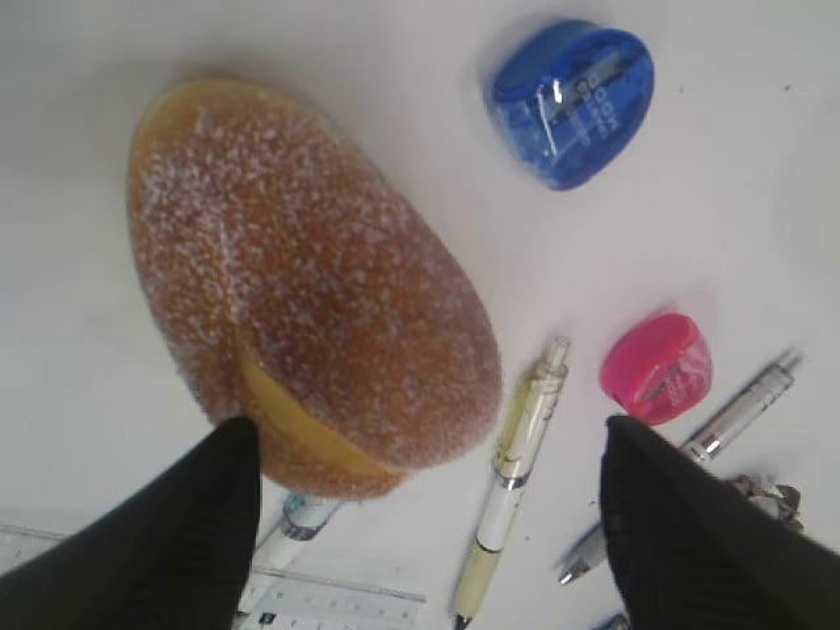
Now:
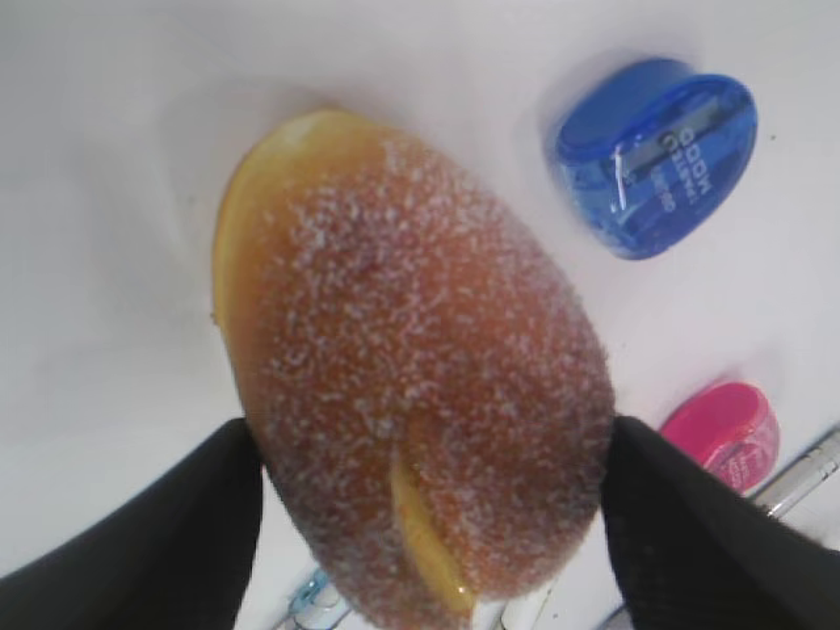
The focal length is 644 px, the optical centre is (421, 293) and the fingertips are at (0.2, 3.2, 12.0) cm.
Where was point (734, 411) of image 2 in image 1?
[668, 337]
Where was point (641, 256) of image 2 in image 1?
[566, 187]
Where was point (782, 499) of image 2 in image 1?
[727, 429]
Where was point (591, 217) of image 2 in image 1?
[525, 153]
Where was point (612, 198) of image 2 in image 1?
[538, 133]
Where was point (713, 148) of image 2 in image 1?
[619, 93]
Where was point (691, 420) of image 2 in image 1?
[632, 347]
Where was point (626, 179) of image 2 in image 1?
[552, 120]
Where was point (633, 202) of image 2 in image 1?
[557, 139]
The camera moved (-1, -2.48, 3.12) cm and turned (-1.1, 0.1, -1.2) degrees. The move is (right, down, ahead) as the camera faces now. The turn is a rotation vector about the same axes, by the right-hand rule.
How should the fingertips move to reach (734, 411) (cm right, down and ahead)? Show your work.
Match in image 1: (668, 337)
Lens distortion: small
Without the rotation = (668, 337) rotated by (1.1, -0.1, 1.2) degrees = (666, 330)
Disparity in y = 330 − 411 = -81 px
Pixels from centre = 330 − 293 = 37 px
Depth = (focal length × move down − pixels from centre × move ahead) ÷ disparity = (644 × (-2.48) − 37 × 3.12) ÷ (-81) = (-1597.12 − 115.44) ÷ (-81) = -1712.56 ÷ (-81) = 21.1 cm
Right of the camera = (x − centre x) × depth ÷ focal length = (734 − 421) × 21.1 ÷ 644 = 10.3 cm
Down from the camera = (y − centre y) × depth ÷ focal length = (411 − 293) × 21.1 ÷ 644 = 3.9 cm
From the fingertips = (right, down, depth) − fingertips = (10.3, 3.9, 21.1) − (0.2, 3.2, 12.0) = (10.1, 0.7, 9.1) cm
Between the fingers? no
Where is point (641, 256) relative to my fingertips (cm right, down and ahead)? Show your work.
Match in image 1: (566, 187)
Lens distortion: small
Without the rotation = (566, 187) rotated by (1.1, -0.1, 1.2) degrees = (568, 177)
Disparity in y = 177 − 256 = -79 px
Pixels from centre = 177 − 293 = -116 px
Depth = (focal length × move down − pixels from centre × move ahead) ÷ disparity = (644 × (-2.48) − (-116) × 3.12) ÷ (-79) = (-1597.12 − (-361.92)) ÷ (-79) = -1235.2 ÷ (-79) = 15.6 cm
Right of the camera = (x − centre x) × depth ÷ focal length = (641 − 421) × 15.6 ÷ 644 = 5.3 cm
Down from the camera = (y − centre y) × depth ÷ focal length = (256 − 293) × 15.6 ÷ 644 = -0.9 cm
From the fingertips = (right, down, depth) − fingertips = (5.3, -0.9, 15.6) − (0.2, 3.2, 12.0) = (5.1, -4.1, 3.6) cm
Between the fingers? no
